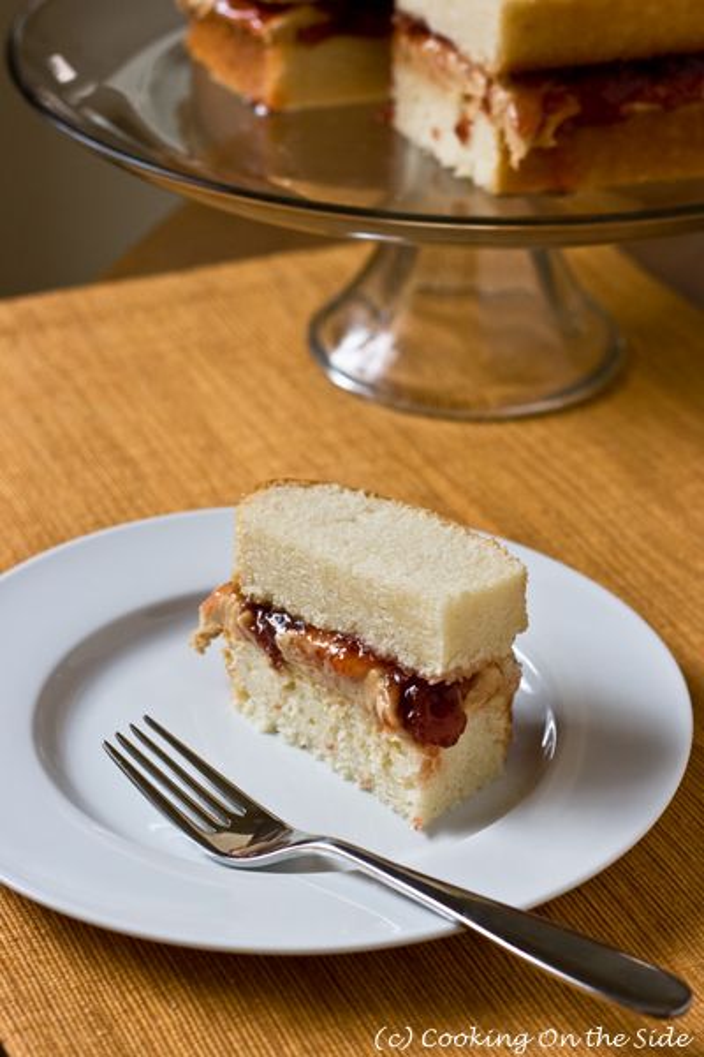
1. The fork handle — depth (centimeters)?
about 62.4 centimeters
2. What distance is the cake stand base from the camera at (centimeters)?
about 100.8 centimeters
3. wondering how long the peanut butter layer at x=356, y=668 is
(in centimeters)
about 8.8 centimeters
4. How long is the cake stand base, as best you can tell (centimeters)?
about 12.3 centimeters
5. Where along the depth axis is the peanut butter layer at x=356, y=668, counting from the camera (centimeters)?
about 69.9 centimeters
